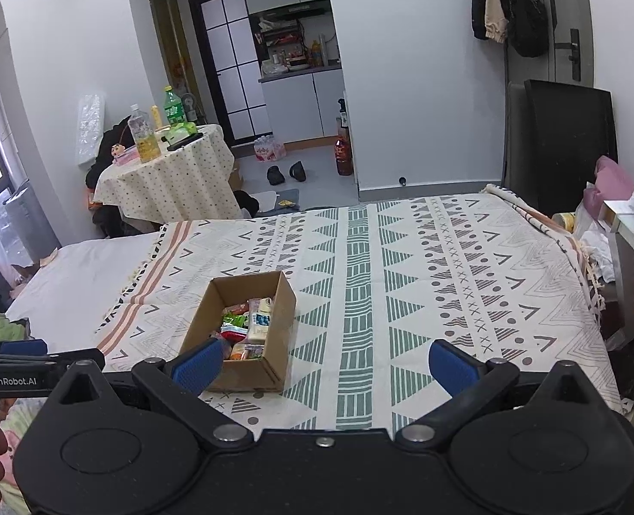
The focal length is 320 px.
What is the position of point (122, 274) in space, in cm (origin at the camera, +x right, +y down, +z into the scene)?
(-62.5, 5.3, 89.4)

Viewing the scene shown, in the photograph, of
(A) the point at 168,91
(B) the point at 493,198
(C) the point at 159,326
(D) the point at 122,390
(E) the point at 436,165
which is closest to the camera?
(D) the point at 122,390

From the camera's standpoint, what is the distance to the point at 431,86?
1475mm

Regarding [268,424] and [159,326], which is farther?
[159,326]

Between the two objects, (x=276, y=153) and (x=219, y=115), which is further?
(x=219, y=115)

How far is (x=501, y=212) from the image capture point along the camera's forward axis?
74.7 cm

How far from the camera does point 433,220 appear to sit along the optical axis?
795mm

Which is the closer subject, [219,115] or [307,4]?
[307,4]

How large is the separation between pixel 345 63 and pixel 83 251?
1563mm

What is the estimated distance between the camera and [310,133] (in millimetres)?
2910

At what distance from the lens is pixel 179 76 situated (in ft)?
9.573

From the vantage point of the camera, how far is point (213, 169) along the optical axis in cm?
118.9

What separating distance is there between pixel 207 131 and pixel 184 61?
2.553 m

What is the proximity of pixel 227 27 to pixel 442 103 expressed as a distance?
2.593 meters

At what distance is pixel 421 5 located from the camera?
1193 millimetres

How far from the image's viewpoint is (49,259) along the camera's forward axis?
3.747 ft

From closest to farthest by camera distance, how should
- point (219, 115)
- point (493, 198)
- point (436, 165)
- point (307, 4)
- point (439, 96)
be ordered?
point (493, 198), point (439, 96), point (436, 165), point (307, 4), point (219, 115)

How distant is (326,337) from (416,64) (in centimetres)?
152.7

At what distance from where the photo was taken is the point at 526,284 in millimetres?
545

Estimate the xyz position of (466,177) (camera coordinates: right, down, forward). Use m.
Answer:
(0.912, -0.493, 1.768)

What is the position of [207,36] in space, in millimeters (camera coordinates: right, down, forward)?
(-1217, -2426, 2750)

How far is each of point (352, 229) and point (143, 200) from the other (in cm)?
79.8

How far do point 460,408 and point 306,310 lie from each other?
0.572 m
